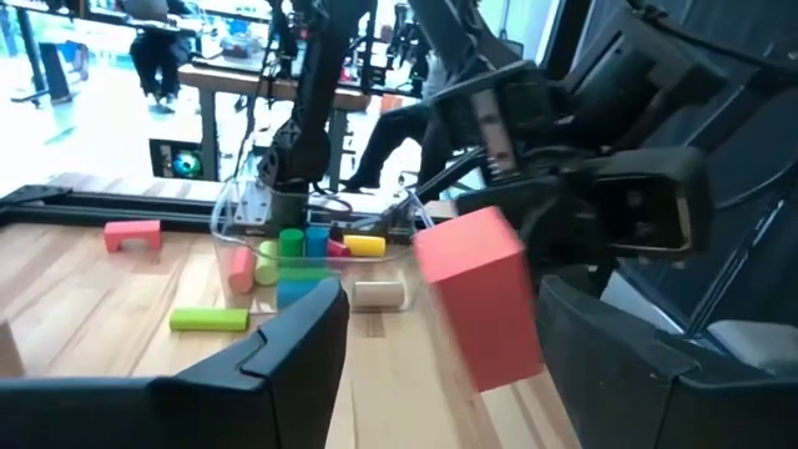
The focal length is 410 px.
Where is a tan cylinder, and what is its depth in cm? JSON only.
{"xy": [375, 294], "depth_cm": 49.7}
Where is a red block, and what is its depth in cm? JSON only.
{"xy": [469, 250], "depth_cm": 13.3}
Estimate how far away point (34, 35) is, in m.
3.266
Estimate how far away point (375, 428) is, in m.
0.363
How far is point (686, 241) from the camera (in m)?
0.198
